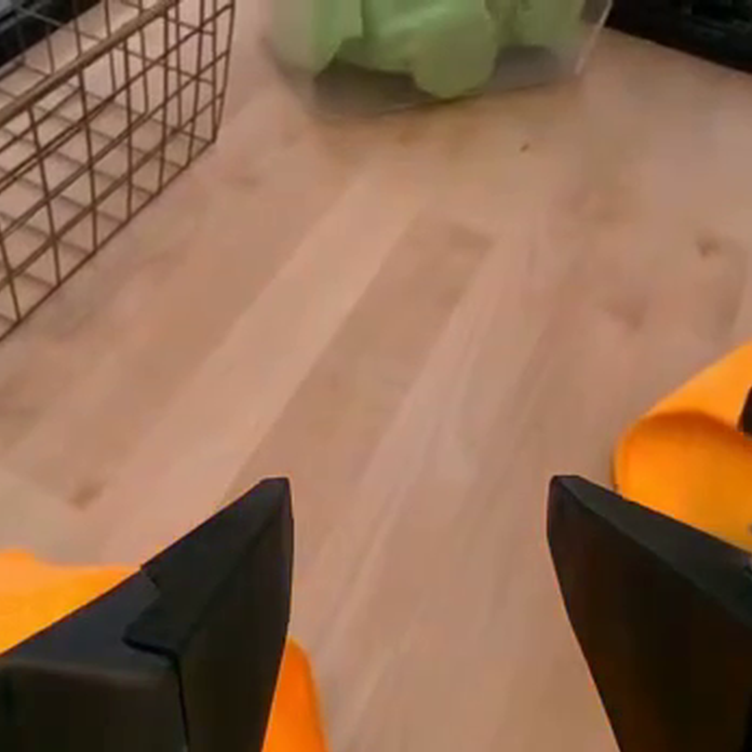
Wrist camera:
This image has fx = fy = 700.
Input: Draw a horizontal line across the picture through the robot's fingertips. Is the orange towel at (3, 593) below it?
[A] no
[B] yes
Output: [B]
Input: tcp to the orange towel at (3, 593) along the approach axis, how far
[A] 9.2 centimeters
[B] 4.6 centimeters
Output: [A]
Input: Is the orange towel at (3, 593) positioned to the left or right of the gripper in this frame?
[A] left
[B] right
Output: [A]
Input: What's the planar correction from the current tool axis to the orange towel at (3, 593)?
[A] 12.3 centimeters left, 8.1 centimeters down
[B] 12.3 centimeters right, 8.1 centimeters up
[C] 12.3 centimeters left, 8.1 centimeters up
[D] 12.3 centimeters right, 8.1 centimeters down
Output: [A]
